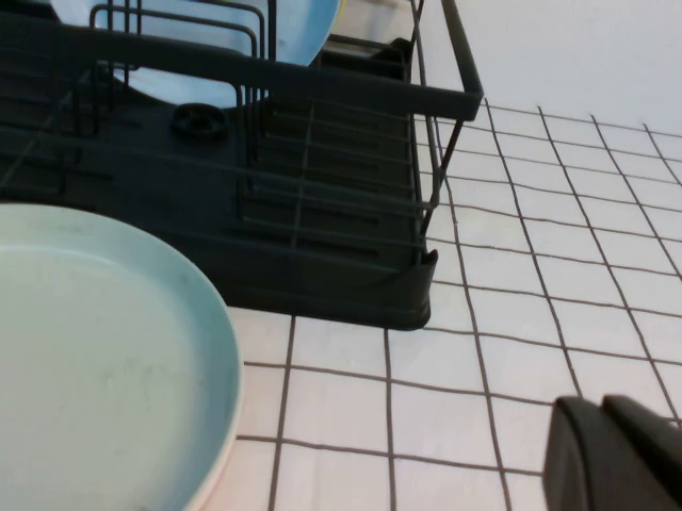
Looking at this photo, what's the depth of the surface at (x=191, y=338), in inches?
10.9 inches.

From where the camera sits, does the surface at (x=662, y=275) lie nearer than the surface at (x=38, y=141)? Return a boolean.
False

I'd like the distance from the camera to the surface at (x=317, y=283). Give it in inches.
13.0 inches.

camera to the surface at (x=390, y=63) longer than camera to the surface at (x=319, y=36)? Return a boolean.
True

